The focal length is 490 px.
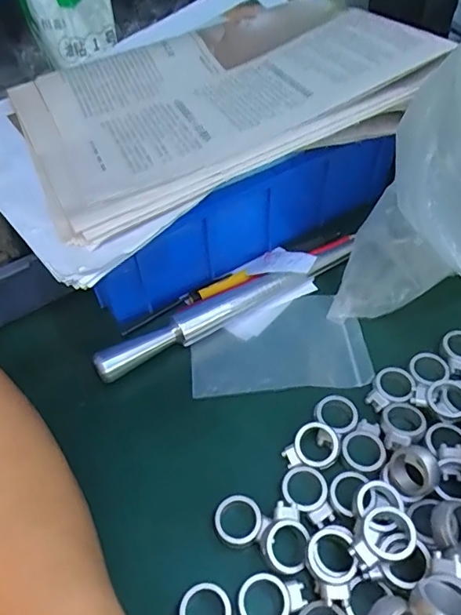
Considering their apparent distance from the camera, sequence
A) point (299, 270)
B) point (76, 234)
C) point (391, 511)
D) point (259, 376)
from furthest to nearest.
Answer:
point (299, 270)
point (259, 376)
point (76, 234)
point (391, 511)

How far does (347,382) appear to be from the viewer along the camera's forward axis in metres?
0.328

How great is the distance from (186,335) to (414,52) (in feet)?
0.796

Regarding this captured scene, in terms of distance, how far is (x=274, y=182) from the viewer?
34.1 cm

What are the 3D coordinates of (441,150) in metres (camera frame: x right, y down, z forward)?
(0.112, -0.084, 0.260)

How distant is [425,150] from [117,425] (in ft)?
0.818

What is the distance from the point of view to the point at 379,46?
1.107ft

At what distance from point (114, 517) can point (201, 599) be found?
0.234 feet

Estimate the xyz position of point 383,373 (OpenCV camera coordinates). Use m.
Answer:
(0.101, 0.044, 0.321)

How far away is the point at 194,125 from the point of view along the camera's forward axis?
12.97 inches

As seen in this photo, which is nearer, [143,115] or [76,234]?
[76,234]

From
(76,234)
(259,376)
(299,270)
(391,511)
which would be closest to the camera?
(391,511)

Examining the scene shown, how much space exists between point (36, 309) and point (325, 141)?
248 mm

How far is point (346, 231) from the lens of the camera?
16.25 inches

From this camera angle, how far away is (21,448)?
24.5 cm

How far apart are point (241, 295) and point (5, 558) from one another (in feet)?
0.708

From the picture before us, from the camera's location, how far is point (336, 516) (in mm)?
270

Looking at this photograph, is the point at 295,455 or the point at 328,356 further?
the point at 328,356

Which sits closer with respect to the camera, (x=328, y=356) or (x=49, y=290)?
(x=328, y=356)

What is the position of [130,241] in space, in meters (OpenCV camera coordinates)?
(-0.058, -0.038, 0.283)

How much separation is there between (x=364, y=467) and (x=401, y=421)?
1.78 inches

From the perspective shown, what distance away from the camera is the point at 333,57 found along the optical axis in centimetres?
34.5

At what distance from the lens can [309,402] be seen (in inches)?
12.37
